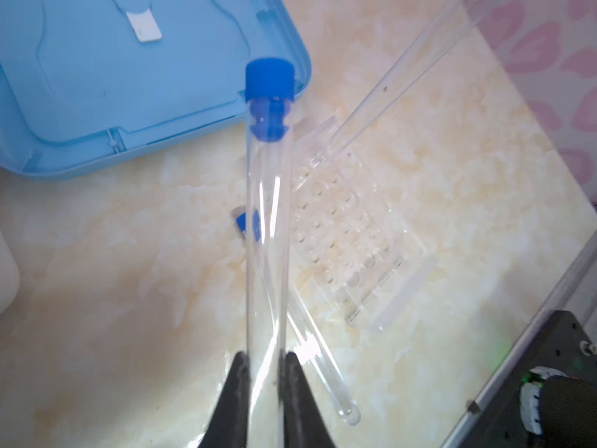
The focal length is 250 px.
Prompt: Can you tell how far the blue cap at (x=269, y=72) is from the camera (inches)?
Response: The blue cap at (x=269, y=72) sits about 2.8 inches away.

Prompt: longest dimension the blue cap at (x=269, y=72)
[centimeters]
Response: About 1.4 centimeters, I think.

